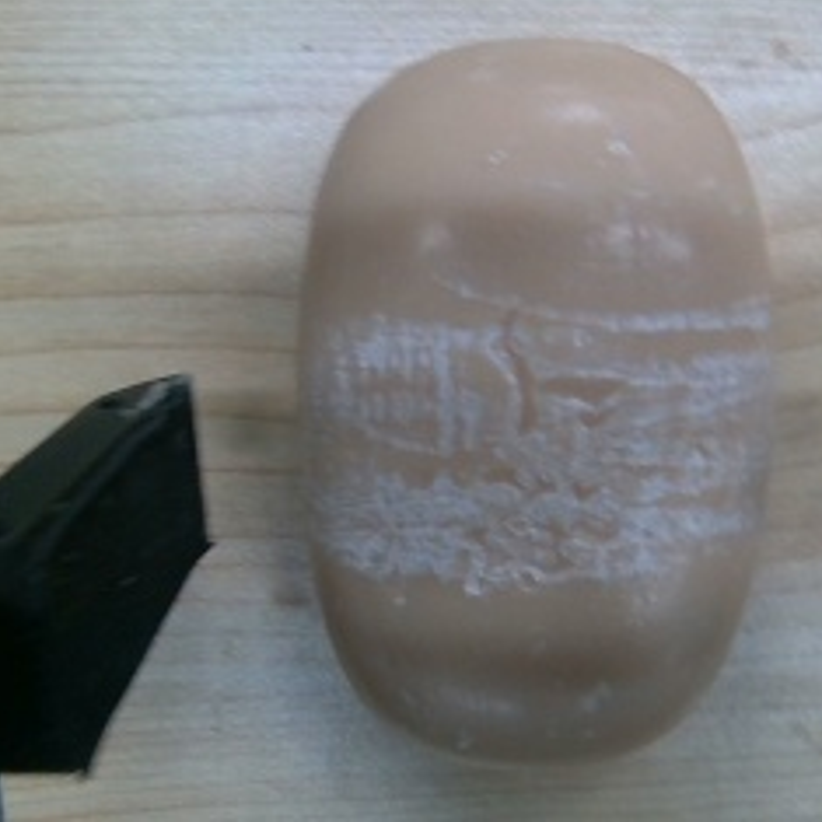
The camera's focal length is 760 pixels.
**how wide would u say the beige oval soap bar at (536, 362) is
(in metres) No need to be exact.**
0.05 metres

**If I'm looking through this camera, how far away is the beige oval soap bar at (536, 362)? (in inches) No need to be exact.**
3 inches

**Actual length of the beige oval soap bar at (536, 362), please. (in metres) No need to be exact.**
0.08 metres

